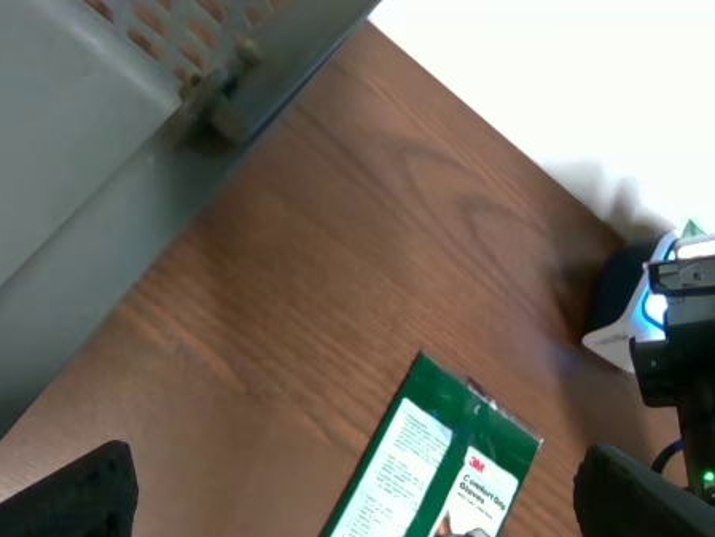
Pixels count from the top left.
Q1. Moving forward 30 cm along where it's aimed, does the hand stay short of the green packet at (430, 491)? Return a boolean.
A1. False

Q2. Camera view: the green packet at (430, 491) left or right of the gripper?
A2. Right.

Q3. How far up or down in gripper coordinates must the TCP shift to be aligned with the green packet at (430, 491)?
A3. Down: 24.8 cm.

